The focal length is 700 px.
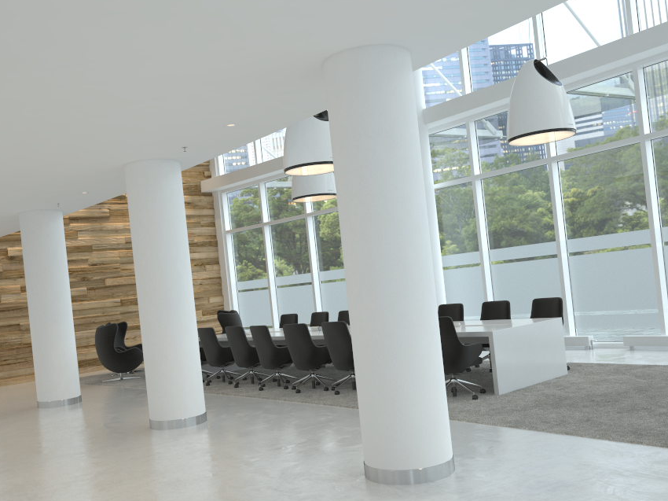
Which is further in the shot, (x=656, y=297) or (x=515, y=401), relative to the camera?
(x=656, y=297)

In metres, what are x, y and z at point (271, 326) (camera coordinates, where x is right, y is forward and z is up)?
(-1.61, 17.78, -1.94)

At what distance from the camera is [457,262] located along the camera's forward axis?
13617 mm

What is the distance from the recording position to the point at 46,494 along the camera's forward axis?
5.49 metres

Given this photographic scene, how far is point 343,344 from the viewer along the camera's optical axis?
357 inches

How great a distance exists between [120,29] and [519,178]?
31.1ft

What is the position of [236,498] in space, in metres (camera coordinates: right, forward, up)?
(-0.70, 4.89, -1.77)

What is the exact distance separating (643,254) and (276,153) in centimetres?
933

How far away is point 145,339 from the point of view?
7.96 metres

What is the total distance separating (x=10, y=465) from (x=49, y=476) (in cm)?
90

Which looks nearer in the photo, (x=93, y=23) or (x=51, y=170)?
(x=93, y=23)

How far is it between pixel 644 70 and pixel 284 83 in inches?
288

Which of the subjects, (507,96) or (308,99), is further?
(507,96)

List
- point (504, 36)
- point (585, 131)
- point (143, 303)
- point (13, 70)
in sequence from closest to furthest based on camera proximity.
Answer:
point (13, 70) < point (143, 303) < point (585, 131) < point (504, 36)

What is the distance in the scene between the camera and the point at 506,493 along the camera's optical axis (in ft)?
14.6

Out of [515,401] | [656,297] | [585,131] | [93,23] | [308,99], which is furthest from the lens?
[585,131]

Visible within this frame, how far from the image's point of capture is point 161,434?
756 centimetres

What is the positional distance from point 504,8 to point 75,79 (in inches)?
118

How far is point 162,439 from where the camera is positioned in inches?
287

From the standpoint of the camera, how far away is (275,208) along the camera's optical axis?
17515 millimetres

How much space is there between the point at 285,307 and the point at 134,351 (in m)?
4.80

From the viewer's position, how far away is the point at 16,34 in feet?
13.5

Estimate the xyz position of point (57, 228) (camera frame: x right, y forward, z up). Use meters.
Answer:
(-4.39, 10.96, 0.35)
